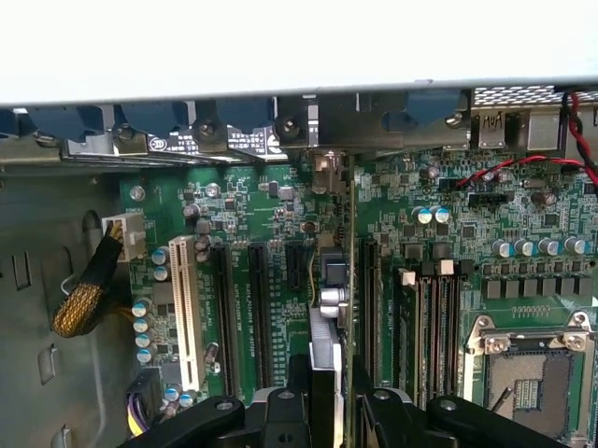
Okay, how far behind the surface at 382,125 does the surface at 508,366 sit? 12.4 cm.
Based on this photo, what's the distance between the surface at 164,273 and the surface at 452,361? 17.2 cm.
Where along the depth axis is the surface at 203,228, counting from the camera? 20.2 cm.
Say whether the surface at 164,273 is located less than 26 cm from the camera that shot this. Yep.
Can you tell how far the surface at 452,361 is from the camera? 21.3 cm.
